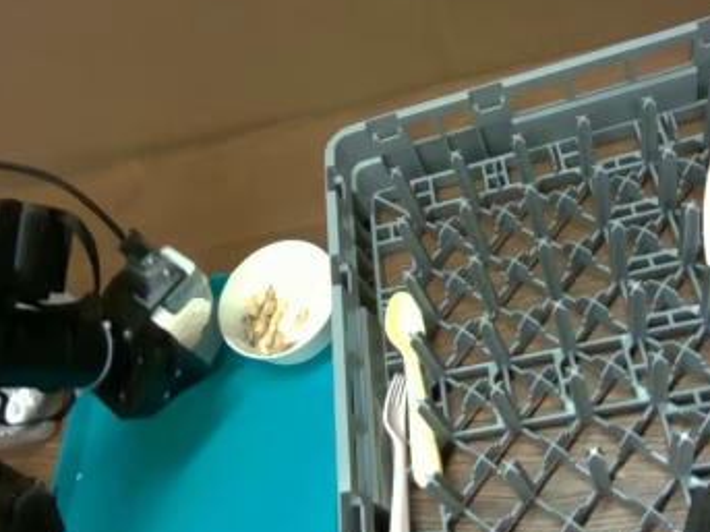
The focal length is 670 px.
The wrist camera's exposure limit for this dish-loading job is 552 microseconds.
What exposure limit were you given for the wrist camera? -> 552 microseconds
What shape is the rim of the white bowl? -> The bowl's rim is round.
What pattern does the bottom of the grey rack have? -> An open criss-cross lattice with upright pegs.
How much is the distance from the white fork near (398, 491) to point (193, 214), in inches? Tell me briefly. -> Approximately 17 inches.
Please determine whether point (638, 7) is closer to the camera than the white fork near (398, 491). (Y/N) -> N
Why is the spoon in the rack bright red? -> It's pale yellow, not red.
